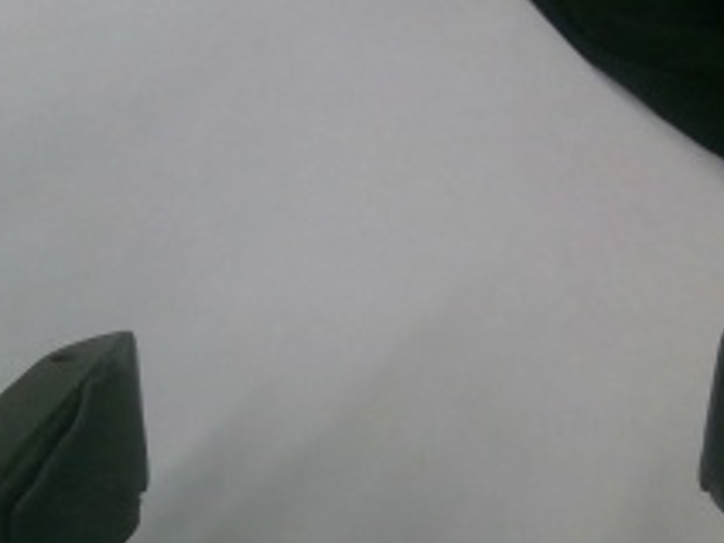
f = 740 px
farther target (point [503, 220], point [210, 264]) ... point [503, 220]
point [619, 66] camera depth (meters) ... 0.207
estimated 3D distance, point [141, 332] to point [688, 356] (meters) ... 0.114
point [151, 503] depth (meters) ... 0.120
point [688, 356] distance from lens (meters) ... 0.160
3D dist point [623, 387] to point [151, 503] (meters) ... 0.095
